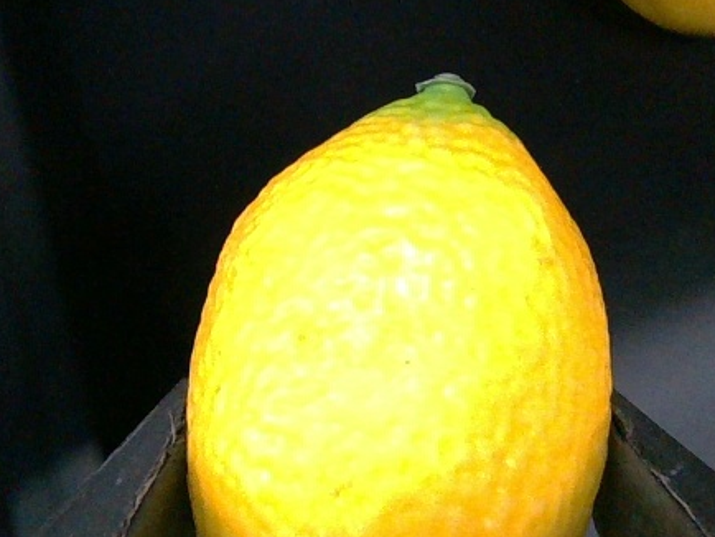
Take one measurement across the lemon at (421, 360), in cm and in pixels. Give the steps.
Real size ≈ 5.2 cm
Opposite edges: (191, 360), (608, 360)
Size in the image = 608 − 191 = 417 px
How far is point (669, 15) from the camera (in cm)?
29.8
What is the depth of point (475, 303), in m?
0.07
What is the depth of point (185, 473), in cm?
7.8
